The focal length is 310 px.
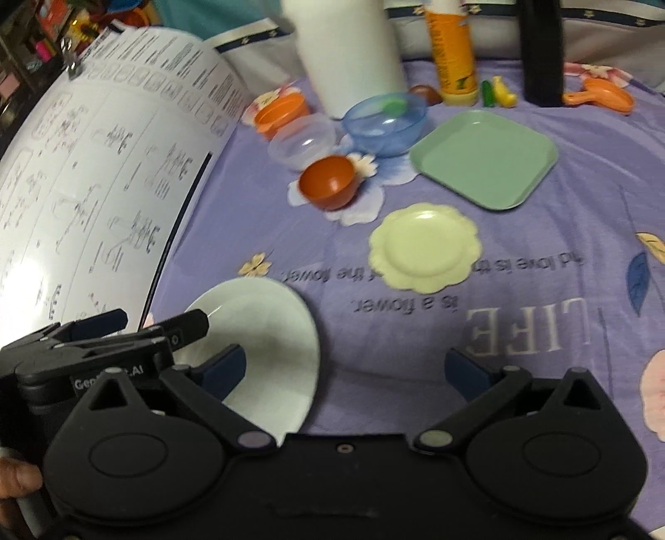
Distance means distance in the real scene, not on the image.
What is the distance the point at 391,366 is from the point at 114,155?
0.500m

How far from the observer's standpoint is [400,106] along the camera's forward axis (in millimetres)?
364

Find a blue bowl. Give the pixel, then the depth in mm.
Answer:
(384,121), 391 mm

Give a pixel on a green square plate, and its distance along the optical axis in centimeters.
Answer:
(484, 158), 29.9 centimeters

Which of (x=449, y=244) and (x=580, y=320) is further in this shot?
(x=449, y=244)

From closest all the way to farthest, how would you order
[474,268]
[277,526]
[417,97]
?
[277,526]
[474,268]
[417,97]

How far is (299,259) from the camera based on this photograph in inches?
12.18

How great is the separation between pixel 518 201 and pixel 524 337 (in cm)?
13.4

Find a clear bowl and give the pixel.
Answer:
(301, 141)

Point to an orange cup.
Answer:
(280, 110)

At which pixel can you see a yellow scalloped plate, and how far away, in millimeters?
(424, 247), 264 millimeters

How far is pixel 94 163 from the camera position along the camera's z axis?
34.6cm

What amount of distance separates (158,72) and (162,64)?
0.077 feet

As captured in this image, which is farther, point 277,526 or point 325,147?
point 325,147

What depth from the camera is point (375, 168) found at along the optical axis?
1.137 ft

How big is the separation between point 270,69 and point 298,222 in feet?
1.425

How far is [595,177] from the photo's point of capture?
238 millimetres

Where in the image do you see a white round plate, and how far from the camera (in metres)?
(266, 324), 0.268 metres

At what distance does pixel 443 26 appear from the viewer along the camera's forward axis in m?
0.264

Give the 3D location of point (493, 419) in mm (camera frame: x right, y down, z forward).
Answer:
(36, 35, 62)

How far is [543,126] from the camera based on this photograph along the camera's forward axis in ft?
0.971

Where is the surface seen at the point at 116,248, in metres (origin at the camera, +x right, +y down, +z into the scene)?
(-0.343, -0.040, 0.372)

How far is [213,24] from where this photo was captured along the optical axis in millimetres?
460
